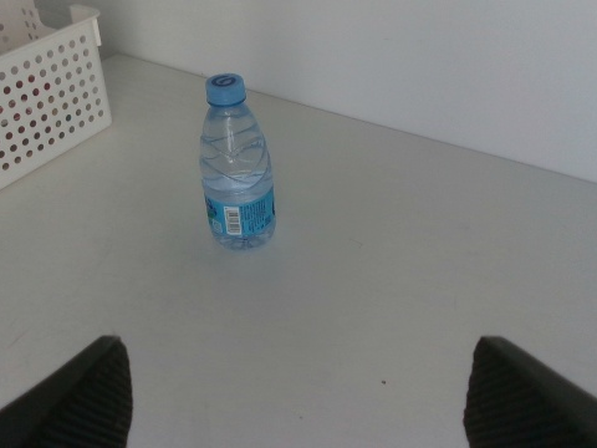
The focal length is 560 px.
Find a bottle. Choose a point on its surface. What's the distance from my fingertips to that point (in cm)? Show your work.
Where the fingertips would meet: pixel (302, 373), depth ≈ 11.9 cm
Bottle: pixel (234, 151), depth ≈ 47.5 cm
Forward = object depth - fingertip depth = 47.5 - 11.9 = 35.6 cm
Right of the fingertips ≈ -3.8 cm
Down from the fingertips ≈ -9.3 cm
Distance = √(forward² + right² + down²) = √(35.6² + (-3.8)² + (-9.3)²) = 37.0 cm
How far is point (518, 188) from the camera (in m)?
0.60
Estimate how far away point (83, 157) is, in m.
0.70
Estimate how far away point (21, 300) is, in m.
0.51
